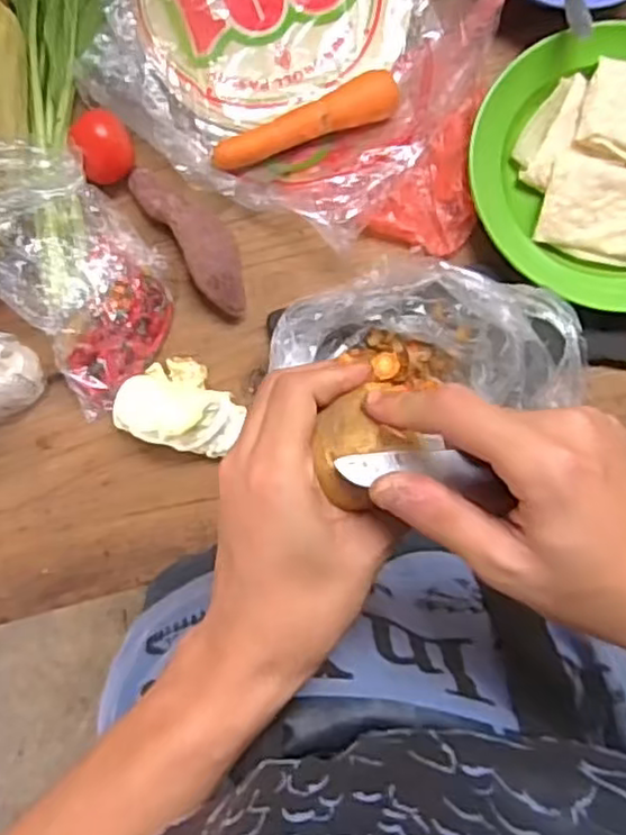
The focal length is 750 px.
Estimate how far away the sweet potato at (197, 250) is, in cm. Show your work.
Edge pixels: (138, 167), (242, 319)
True size: about 13.8 cm
Size in the image = sqrt((242 - 138)^2 + (319 - 167)^2) = 184 px
Distance = focal length * true size / size in the image = 750 * 13.8 / 184 = 56.2 cm
